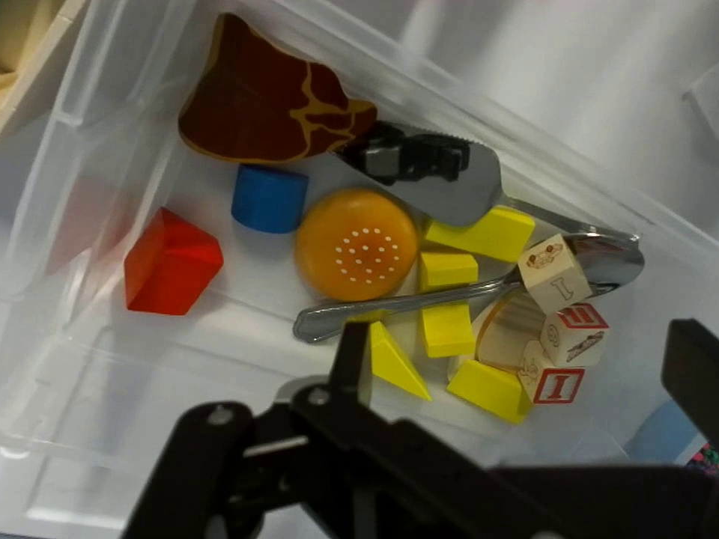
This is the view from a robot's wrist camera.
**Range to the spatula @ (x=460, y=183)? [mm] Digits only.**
302

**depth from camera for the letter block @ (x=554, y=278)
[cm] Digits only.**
32.1

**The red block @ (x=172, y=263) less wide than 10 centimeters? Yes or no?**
yes

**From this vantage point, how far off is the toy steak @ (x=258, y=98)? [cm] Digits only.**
26.0

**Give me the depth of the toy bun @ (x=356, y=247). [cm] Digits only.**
30.6

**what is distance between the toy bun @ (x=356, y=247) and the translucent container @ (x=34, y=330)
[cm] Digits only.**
18.8

